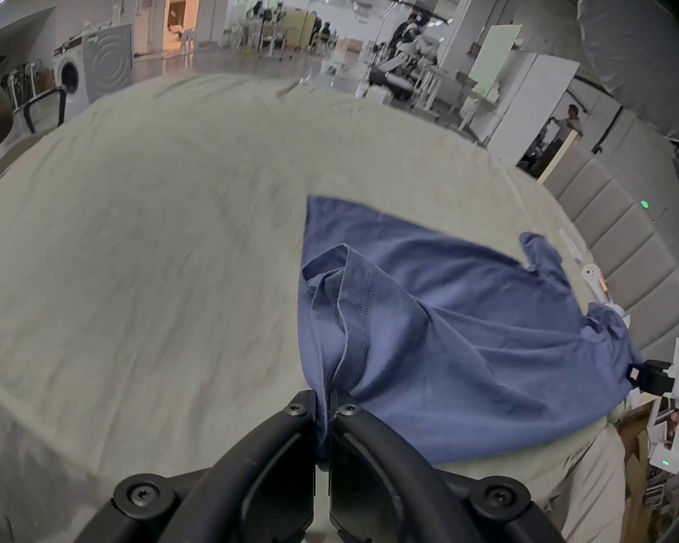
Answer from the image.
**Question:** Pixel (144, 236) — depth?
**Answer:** 21.0 centimetres.

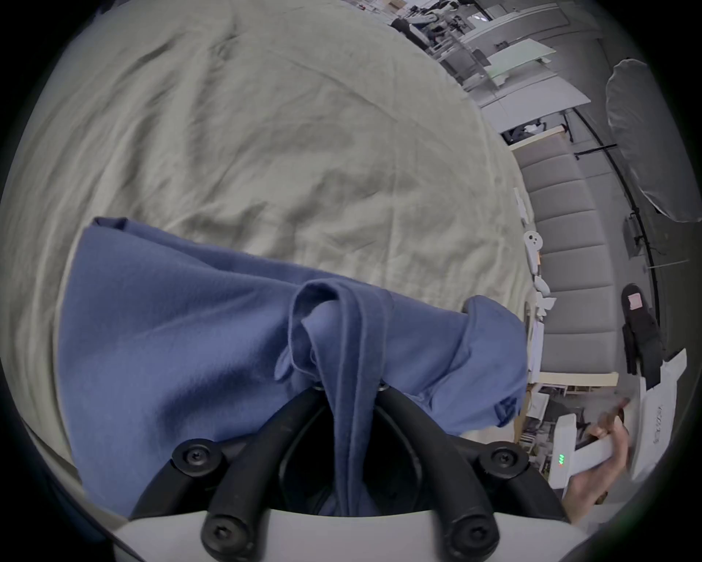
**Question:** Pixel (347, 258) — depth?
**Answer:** 13.1 centimetres.

